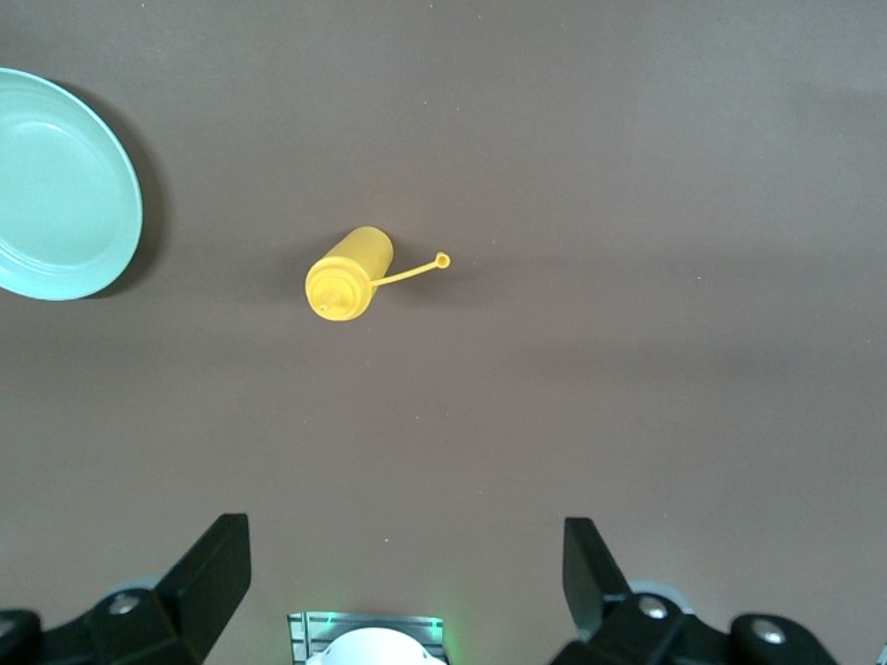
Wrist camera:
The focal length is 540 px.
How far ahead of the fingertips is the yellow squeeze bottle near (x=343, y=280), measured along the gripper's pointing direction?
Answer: 217 mm
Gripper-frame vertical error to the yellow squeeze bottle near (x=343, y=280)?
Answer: 73 mm up
